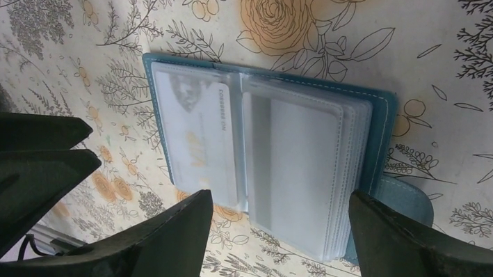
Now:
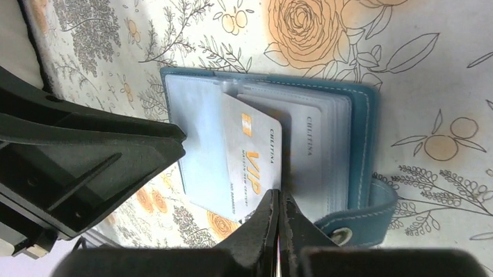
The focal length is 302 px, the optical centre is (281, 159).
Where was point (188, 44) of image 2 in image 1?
[154, 29]
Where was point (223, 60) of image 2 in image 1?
[194, 45]
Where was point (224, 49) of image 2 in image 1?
[195, 35]
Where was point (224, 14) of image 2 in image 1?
[195, 1]
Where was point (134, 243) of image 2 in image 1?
[93, 235]
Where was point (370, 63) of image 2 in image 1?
[336, 52]
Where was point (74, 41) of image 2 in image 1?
[11, 19]
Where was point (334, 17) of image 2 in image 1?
[304, 9]
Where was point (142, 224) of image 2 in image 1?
[102, 214]
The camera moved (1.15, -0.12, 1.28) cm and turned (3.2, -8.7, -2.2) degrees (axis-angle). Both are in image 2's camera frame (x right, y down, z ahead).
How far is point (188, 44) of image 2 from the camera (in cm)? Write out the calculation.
In image 1: (154, 29)
Lens distortion: small
With the camera's turn undone = (154, 29) rotated by (-3.2, 8.7, 2.2) degrees = (212, 51)
Parallax in x = 212 − 188 = 24 px
Pixels from centre = 212 − 281 = -69 px
Depth = (focal length × move right − pixels from centre × move ahead) ÷ parallax = (302 × 1.15 − (-69) × 1.28) ÷ 24 = (347.3 − (-88.32)) ÷ 24 = 435.62 ÷ 24 = 18.2 cm
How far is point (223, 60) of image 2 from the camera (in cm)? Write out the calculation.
In image 1: (194, 45)
Lens distortion: small
With the camera's turn undone = (194, 45) rotated by (-3.2, 8.7, 2.2) degrees = (247, 65)
Parallax in x = 247 − 223 = 24 px
Pixels from centre = 247 − 281 = -34 px
Depth = (focal length × move right − pixels from centre × move ahead) ÷ parallax = (302 × 1.15 − (-34) × 1.28) ÷ 24 = (347.3 − (-43.52)) ÷ 24 = 390.82 ÷ 24 = 16.3 cm
